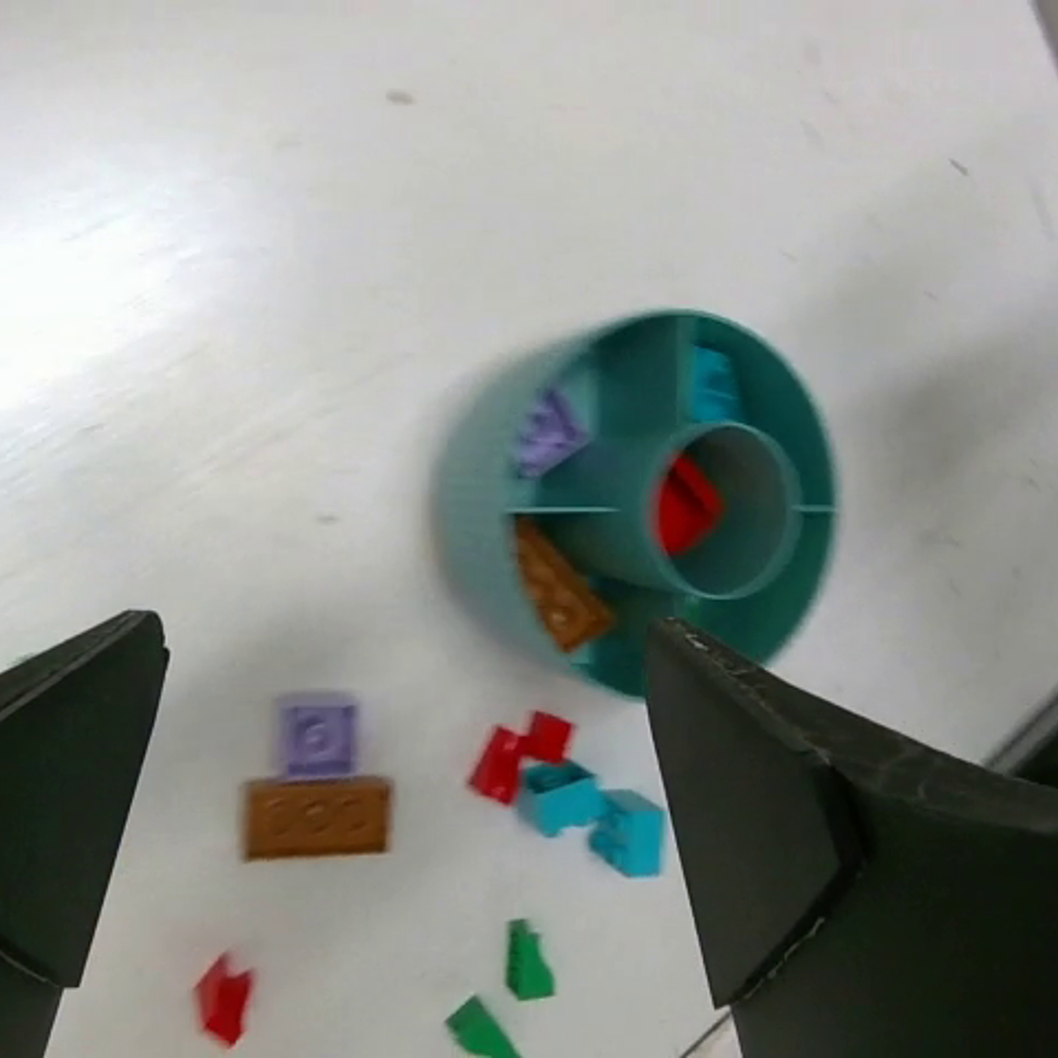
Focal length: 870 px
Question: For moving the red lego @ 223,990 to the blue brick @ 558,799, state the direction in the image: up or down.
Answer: up

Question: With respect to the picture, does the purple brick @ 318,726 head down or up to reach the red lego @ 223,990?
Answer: down

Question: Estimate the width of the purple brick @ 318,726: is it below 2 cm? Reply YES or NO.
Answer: NO

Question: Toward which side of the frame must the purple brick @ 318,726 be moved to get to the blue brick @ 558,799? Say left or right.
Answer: right

